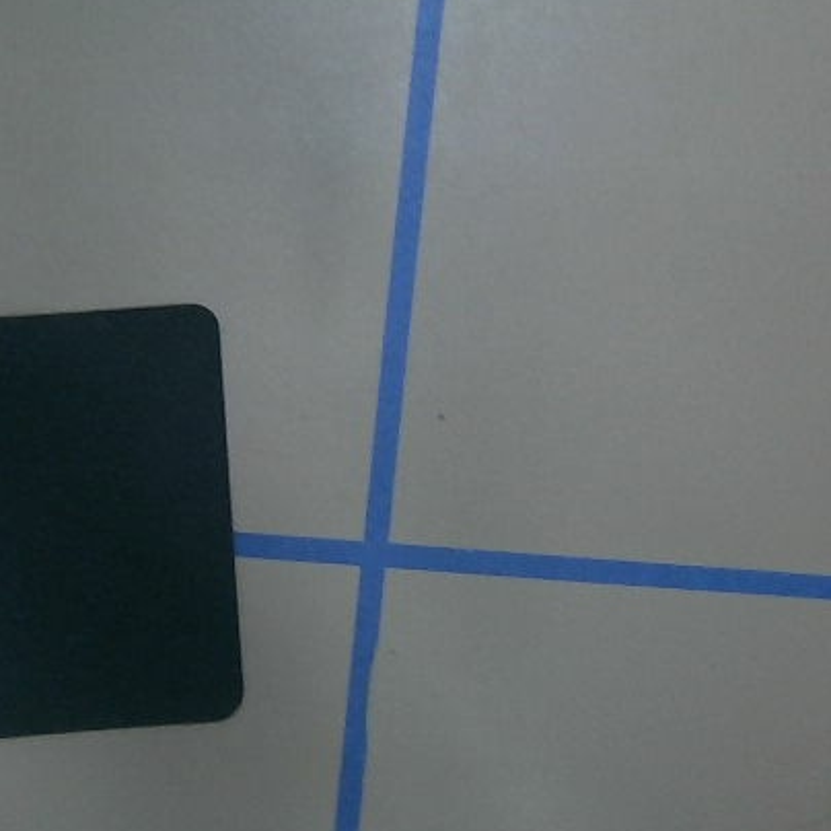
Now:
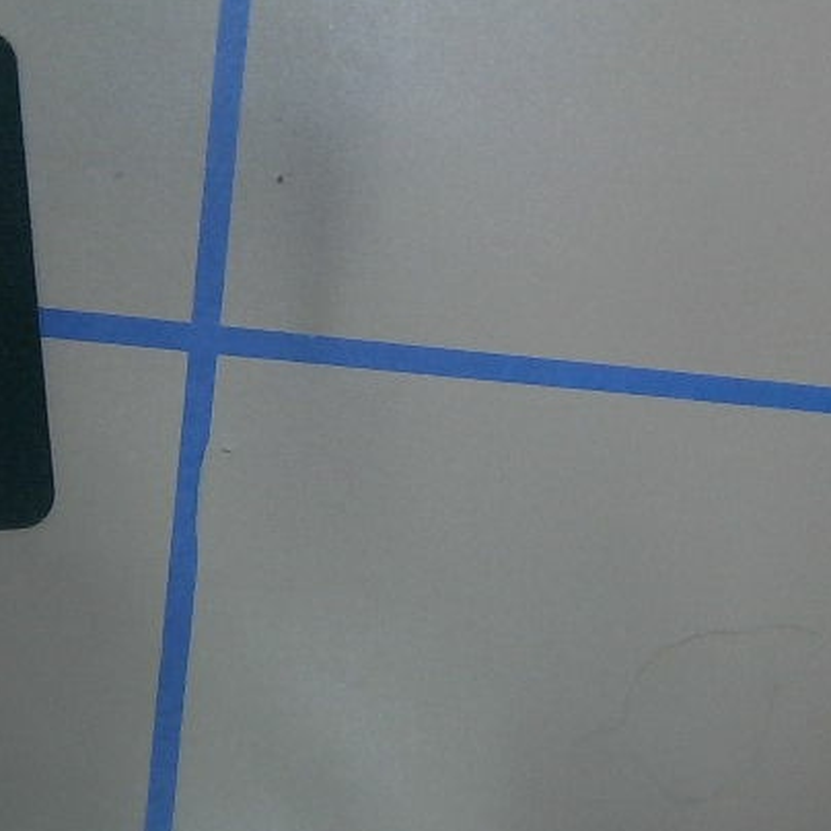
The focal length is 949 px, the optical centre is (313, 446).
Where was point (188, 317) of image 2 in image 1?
[360, 537]
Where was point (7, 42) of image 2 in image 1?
[211, 313]
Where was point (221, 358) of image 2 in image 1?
[388, 571]
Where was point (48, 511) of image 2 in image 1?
[237, 706]
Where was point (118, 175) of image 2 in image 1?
[301, 419]
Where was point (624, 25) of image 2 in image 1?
[742, 272]
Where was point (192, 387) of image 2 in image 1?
[363, 598]
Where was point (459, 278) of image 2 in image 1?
[599, 497]
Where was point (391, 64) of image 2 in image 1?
[536, 316]
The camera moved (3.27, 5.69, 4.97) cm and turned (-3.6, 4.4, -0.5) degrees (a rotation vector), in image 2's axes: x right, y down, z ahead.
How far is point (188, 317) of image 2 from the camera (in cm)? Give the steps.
In image 1: (360, 537)
Lens distortion: small
Corrected for the turn = (360, 537) rotated by (3.6, -4.4, 0.5) degrees = (286, 477)
Shift in y = 477 - 317 = 160 px
Pixels from centre = 477 - 446 = 31 px
Depth = (focal length * move down - pixels from centre * move ahead) / shift = (949 * 5.69 - 31 * 4.97) / 160 = (5399.81 - 154.07) / 160 = 5245.74 / 160 = 32.8 cm
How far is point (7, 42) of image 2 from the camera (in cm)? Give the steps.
In image 1: (211, 313)
Lens distortion: small
Corrected for the turn = (211, 313) rotated by (3.6, -4.4, 0.5) degrees = (136, 248)
Shift in y = 248 - 42 = 206 px
Pixels from centre = 248 - 446 = -198 px
Depth = (focal length * move down - pixels from centre * move ahead) / shift = (949 * 5.69 - (-198) * 4.97) / 206 = (5399.81 - (-984.06)) / 206 = 6383.87 / 206 = 31.0 cm
